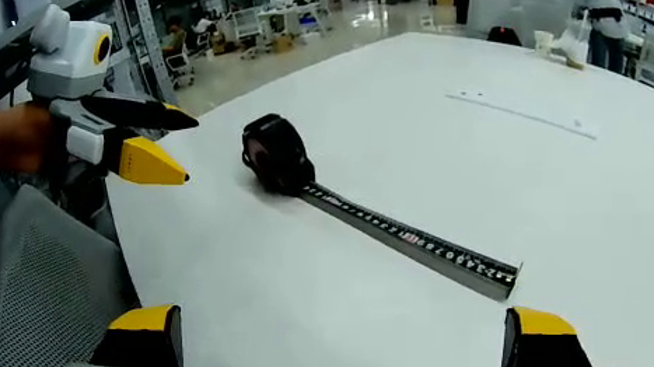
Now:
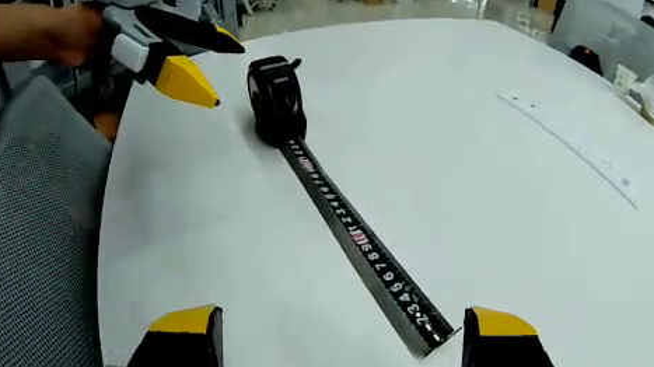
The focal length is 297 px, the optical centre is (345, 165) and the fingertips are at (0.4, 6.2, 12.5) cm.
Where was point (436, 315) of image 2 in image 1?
[499, 265]
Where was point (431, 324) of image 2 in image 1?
[500, 272]
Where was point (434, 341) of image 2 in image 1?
[508, 282]
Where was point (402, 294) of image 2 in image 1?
[467, 263]
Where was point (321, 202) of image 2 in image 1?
[364, 226]
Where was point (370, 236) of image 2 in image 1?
[418, 233]
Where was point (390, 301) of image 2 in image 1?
[459, 272]
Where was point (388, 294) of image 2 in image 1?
[457, 268]
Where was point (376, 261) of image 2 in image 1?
[433, 249]
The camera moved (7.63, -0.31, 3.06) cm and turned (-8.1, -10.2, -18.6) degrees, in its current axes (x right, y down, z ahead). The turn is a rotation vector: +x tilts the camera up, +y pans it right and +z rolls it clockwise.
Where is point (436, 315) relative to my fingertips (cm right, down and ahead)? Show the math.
Same point in image 1: (499, 265)
Lens distortion: too large to triangulate
Estimated depth ≈ 17.2 cm
Right of the camera ≈ 6.0 cm
Down from the camera ≈ 9.9 cm
Offset = (right, down, depth) − fingertips = (6.0, 9.9, 17.2) − (0.4, 6.2, 12.5) = (5.6, 3.7, 4.7) cm
Between the fingers? no
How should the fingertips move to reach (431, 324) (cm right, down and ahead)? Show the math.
Same point in image 1: (500, 272)
Lens distortion: too large to triangulate
Estimated depth ≈ 16.7 cm
Right of the camera ≈ 5.6 cm
Down from the camera ≈ 10.3 cm
Offset = (right, down, depth) − fingertips = (5.6, 10.3, 16.7) − (0.4, 6.2, 12.5) = (5.2, 4.1, 4.2) cm
Between the fingers? no
